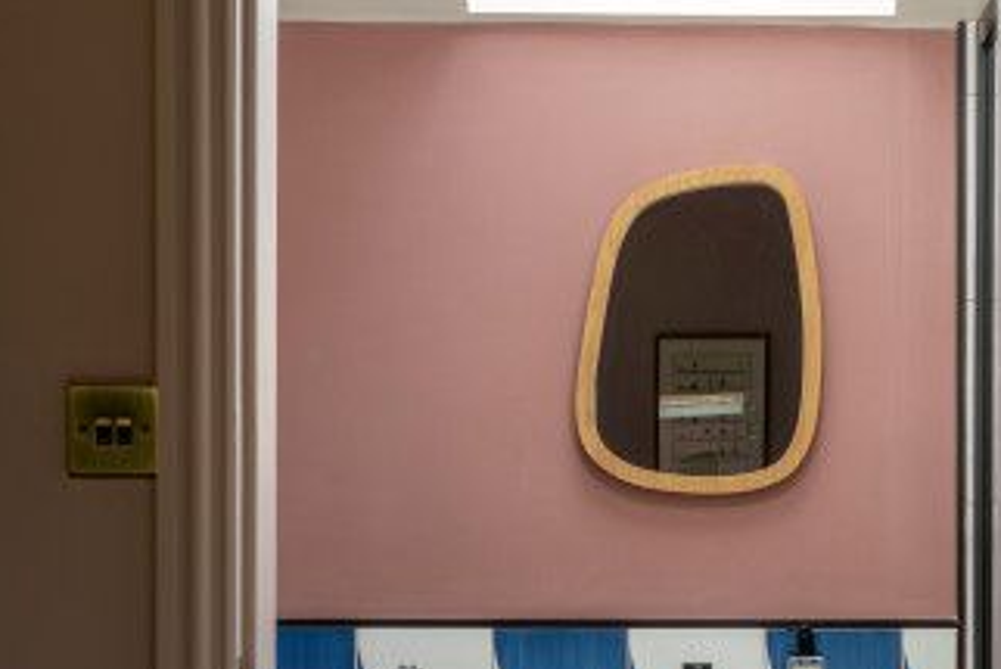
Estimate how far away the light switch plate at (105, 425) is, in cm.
182.1
